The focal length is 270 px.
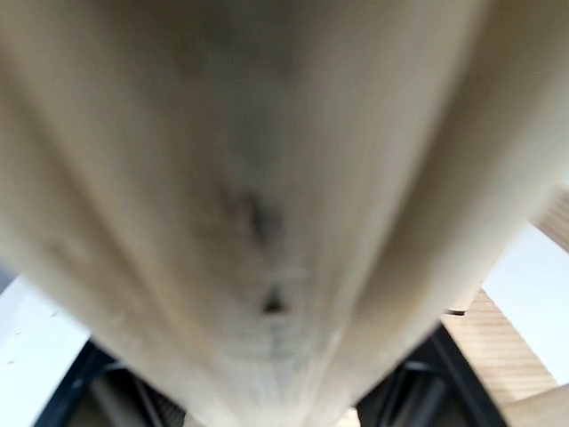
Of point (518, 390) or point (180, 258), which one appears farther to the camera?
point (518, 390)

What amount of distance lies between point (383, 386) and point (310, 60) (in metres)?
0.069

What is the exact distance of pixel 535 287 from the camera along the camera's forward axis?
25.8 cm

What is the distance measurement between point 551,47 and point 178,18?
70 millimetres

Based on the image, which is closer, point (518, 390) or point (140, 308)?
point (140, 308)

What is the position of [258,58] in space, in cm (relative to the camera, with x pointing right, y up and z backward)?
(-0.3, 3.0, -4.7)

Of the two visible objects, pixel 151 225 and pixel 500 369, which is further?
pixel 500 369

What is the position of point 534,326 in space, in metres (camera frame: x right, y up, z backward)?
(0.214, -0.081, -0.223)

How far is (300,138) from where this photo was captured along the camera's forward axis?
5.2 centimetres

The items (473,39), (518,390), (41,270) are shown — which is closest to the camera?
(473,39)

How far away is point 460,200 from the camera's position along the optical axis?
0.061 metres

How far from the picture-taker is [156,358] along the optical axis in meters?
0.061

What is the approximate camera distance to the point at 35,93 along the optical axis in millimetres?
55

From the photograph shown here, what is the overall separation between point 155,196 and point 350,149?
0.041m

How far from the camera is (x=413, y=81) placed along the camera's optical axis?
0.170 ft

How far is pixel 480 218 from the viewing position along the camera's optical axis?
64mm

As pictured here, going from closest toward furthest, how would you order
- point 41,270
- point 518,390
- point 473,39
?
point 473,39 < point 41,270 < point 518,390

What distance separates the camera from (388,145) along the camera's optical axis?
54mm

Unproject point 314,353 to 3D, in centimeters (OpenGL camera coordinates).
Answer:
(0.9, -2.9, -6.2)

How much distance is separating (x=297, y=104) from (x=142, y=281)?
0.051m

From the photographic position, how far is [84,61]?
0.049 meters

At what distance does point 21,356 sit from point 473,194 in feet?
0.941

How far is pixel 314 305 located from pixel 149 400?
43 mm
